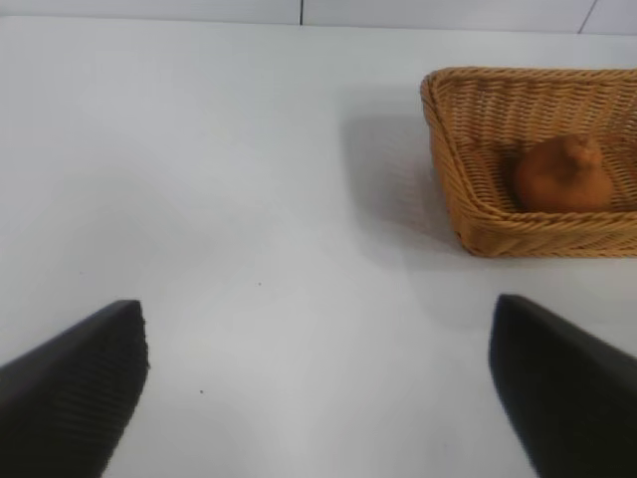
- Which is farther away in this picture, point [530, 443] or point [607, 266]?
- point [607, 266]
- Checking: how far is point [515, 130] from my camera right now?
- 21.2 in
- How far does the camera sit from point [546, 97]?
- 20.1 in
- How distant is point [66, 40] from point [607, 266]?
- 25.0 in
- Compared with point [502, 191], is point [66, 40] closer to the camera? Answer yes or no.
- no
